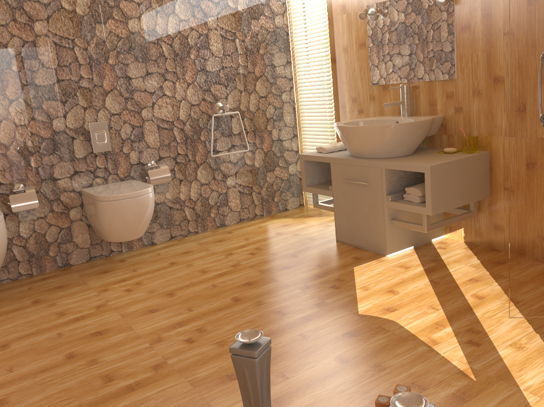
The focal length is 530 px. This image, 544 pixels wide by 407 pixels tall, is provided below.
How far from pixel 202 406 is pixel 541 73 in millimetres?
1719

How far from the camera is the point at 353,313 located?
244cm

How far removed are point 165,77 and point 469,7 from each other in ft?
6.62

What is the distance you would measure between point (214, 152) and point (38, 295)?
1616 millimetres

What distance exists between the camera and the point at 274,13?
4154 mm

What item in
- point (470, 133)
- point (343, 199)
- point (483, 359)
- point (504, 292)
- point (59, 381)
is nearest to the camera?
point (483, 359)

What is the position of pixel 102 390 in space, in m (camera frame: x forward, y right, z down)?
(2.00, -0.64, 0.71)

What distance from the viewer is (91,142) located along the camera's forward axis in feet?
11.5

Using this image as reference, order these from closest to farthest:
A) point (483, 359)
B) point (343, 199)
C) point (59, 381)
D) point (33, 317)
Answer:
point (483, 359), point (59, 381), point (33, 317), point (343, 199)

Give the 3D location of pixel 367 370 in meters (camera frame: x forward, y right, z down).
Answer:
(1.95, 0.35, 0.62)

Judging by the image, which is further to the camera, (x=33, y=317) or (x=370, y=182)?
(x=370, y=182)

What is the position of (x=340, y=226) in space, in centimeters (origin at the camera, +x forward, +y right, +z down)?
(346, 45, 15)

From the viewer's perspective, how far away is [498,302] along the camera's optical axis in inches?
94.6

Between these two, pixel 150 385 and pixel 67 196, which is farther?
pixel 67 196

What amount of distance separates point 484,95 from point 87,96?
2446 millimetres

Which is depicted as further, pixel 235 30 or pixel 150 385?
pixel 235 30

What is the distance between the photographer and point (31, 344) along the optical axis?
2.45 metres

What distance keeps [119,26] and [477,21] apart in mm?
2231

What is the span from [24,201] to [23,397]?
1513 mm

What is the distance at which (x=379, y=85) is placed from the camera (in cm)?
360

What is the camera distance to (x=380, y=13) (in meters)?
3.46

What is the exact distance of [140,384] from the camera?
202 cm

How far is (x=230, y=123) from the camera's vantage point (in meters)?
4.07
